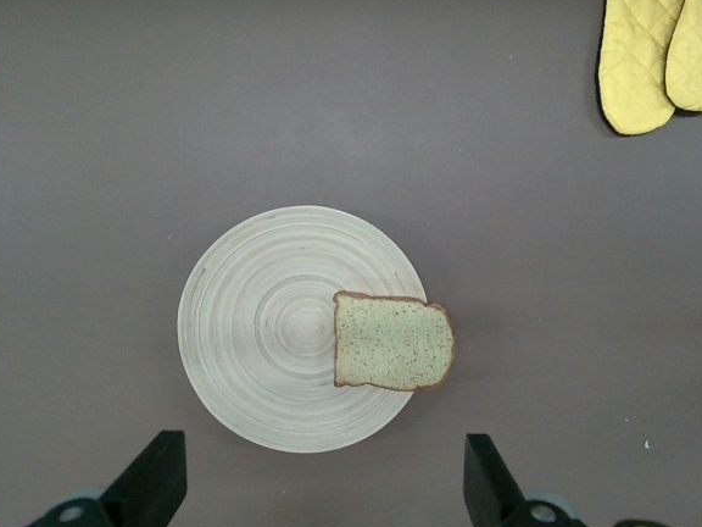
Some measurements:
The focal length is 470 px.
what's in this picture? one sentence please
a slice of bread sits partly over the edge of a round, pale plate on a grey surface, with something yellow and quilted in the corner and dark gripper fingers at the bottom.

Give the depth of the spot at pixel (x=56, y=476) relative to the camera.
Roughly 614 millimetres

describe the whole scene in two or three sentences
the camera looks down at a plain grey surface with a round whitish plate marked with concentric rings. a slice of bread rests on the plate's right side and hangs over its edge. yellow quilted fabric items with dark edging show in the top right corner, and two black gripper fingers poke in from the bottom.

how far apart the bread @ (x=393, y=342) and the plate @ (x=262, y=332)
Roughly 162 millimetres

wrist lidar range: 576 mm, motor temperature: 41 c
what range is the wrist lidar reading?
576 mm

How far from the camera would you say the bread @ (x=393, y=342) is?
Roughly 550 millimetres

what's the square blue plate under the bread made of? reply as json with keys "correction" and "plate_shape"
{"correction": "the plate isn't square or blue, it's round and whitish with a wood-like ringed look", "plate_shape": "round"}

